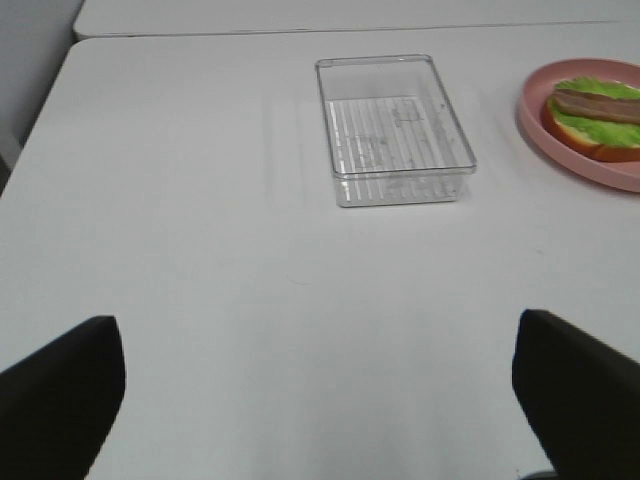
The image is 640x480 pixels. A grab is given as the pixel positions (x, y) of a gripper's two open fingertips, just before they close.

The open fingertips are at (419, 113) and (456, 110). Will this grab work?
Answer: Yes

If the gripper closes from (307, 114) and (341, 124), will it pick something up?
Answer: Yes

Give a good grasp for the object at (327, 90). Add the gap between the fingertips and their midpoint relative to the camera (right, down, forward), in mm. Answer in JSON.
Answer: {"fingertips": [[424, 130], [464, 127]], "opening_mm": 44, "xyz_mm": [133, -94, 521]}

